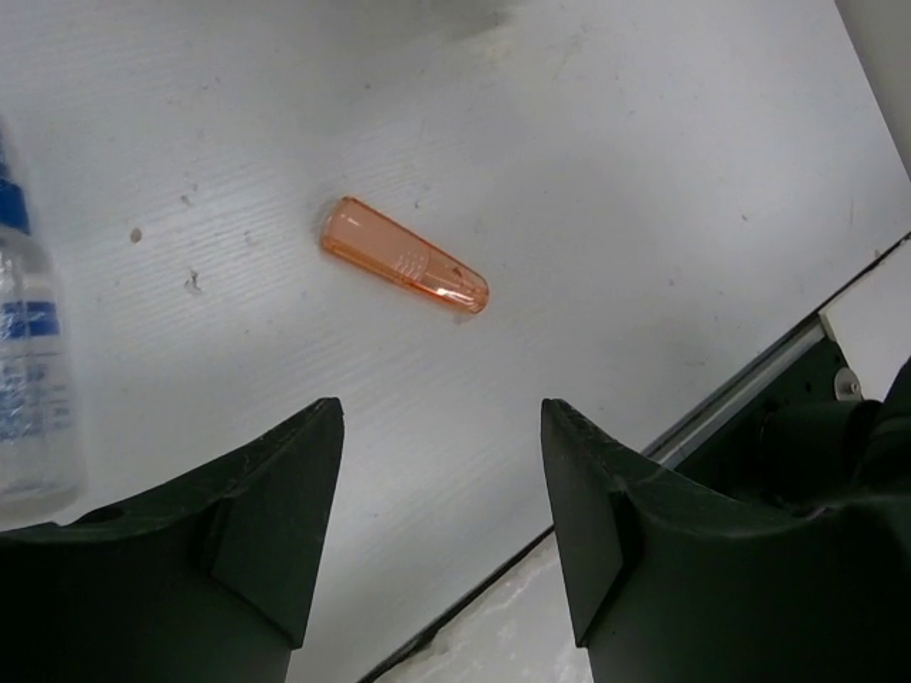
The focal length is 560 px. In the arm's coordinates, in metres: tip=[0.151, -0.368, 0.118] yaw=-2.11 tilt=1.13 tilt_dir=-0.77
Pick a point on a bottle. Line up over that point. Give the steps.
Bottle: pixel (43, 473)
Going straight down, the gripper lands at: (340, 429)
Gap right in the picture ≈ -0.103 m
Gap up in the picture ≈ -0.017 m
Picture right, in the arm's axes = (cos(yaw), sin(yaw)) = (cos(-2.11), sin(-2.11)) = (-0.513, -0.858)
Picture up, in the arm's axes = (-sin(yaw), cos(yaw)) = (0.858, -0.513)
Move = gap right × picture right + gap up × picture up = -0.103 × (-0.513, -0.858) + (-0.017) × (0.858, -0.513) = (0.038, 0.097) m
Goal = tip + move = (0.151, -0.368) + (0.038, 0.097) = (0.189, -0.271) m
Length of the move = √(0.038² + 0.097²) = 0.104 m
Lined up already (within 0.02 m)? 0.104 ≥ 0.02, so no
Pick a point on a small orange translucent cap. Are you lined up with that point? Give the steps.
Small orange translucent cap: pixel (365, 238)
Going straight down, the gripper lands at: (340, 429)
Gap right in the picture ≈ 0.005 m
Gap up in the picture ≈ 0.085 m
Picture right, in the arm's axes = (cos(yaw), sin(yaw)) = (cos(-2.11), sin(-2.11)) = (-0.513, -0.858)
Picture up, in the arm's axes = (-sin(yaw), cos(yaw)) = (0.858, -0.513)
Move = gap right × picture right + gap up × picture up = 0.005 × (-0.513, -0.858) + 0.085 × (0.858, -0.513) = (0.070, -0.048) m
Goal = tip + move = (0.151, -0.368) + (0.070, -0.048) = (0.221, -0.416) m
Length of the move = √(0.070² + (-0.048)²) = 0.085 m
Lined up (within 0.02 m)? 0.085 ≥ 0.02, so no
